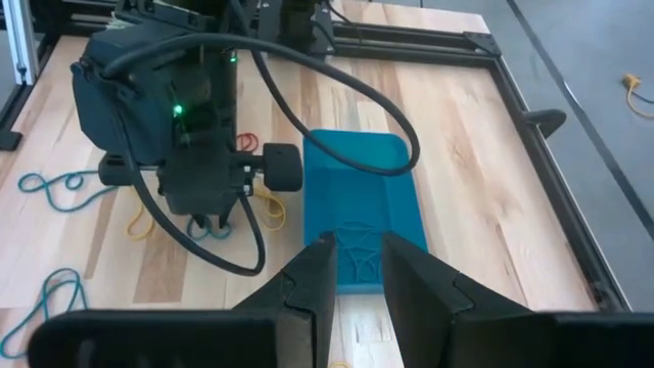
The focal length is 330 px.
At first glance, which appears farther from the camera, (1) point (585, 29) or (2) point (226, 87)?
(1) point (585, 29)

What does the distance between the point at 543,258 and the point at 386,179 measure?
0.750 feet

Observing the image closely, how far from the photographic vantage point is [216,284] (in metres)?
0.354

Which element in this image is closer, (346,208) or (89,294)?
(89,294)

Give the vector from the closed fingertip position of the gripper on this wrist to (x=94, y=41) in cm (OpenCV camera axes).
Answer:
(-13.8, -9.7, 7.0)

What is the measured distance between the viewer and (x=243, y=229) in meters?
0.389

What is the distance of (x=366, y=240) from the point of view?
404 millimetres

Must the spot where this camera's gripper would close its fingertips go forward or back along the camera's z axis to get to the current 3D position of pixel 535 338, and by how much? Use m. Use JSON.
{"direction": "back", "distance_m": 0.070}

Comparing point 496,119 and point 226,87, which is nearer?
point 226,87

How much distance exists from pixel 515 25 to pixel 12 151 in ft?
9.521

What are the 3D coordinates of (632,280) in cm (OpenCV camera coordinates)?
(133.5, 41.3, 145.5)

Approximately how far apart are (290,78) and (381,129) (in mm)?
167

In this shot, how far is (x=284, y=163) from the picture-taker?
32.8cm

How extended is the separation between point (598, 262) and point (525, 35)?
251.4cm

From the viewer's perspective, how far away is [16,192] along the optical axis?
1.213 ft

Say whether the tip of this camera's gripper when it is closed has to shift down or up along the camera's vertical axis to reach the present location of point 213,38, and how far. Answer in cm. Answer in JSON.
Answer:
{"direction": "up", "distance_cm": 11.6}

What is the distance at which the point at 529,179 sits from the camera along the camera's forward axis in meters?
0.499

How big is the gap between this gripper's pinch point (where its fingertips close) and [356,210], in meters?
0.316

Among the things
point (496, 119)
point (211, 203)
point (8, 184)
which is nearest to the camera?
point (211, 203)

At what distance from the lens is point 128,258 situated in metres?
0.353

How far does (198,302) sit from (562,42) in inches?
116.99

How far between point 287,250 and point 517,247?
0.983 feet

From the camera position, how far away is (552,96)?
2.045m

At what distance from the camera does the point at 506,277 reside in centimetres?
41.0

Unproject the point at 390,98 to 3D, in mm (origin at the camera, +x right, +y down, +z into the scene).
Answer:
(101, -144, 543)

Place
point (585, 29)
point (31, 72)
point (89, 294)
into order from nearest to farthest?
point (89, 294) < point (31, 72) < point (585, 29)

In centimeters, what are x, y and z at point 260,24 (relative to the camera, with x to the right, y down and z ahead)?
(-11.4, -26.9, 54.7)
